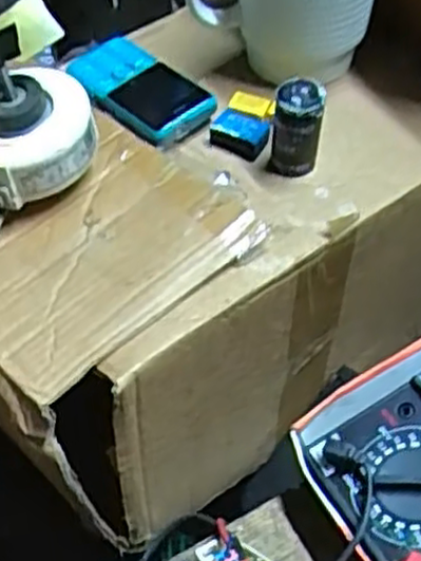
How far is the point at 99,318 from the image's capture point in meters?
0.443

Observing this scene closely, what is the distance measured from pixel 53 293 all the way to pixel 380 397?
19.9 cm

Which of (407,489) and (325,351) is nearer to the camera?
(407,489)

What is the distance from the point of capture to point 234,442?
569 millimetres

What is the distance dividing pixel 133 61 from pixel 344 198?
0.194 metres

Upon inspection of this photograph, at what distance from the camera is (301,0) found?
525 millimetres

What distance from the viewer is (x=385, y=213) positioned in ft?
1.692

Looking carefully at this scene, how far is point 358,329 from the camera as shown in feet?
1.943

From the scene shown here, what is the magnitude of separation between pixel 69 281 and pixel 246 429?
0.607ft

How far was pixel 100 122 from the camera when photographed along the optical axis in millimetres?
561

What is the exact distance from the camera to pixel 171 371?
445 mm

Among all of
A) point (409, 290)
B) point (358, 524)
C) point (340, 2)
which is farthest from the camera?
point (409, 290)

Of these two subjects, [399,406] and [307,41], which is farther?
[307,41]

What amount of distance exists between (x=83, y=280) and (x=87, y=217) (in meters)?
0.054

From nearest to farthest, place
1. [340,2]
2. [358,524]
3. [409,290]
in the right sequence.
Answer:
[358,524], [340,2], [409,290]

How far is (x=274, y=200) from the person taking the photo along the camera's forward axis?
510 millimetres

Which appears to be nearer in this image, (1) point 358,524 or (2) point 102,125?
(1) point 358,524

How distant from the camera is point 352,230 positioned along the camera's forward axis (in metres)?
0.500

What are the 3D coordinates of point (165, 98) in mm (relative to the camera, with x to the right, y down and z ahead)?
(-34, -127, 591)

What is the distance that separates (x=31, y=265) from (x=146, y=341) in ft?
0.324

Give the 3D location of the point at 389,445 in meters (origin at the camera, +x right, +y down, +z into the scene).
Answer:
(0.093, 0.085, 0.396)

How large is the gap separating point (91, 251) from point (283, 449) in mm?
238

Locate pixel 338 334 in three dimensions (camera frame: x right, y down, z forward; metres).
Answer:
(0.094, 0.041, 0.578)
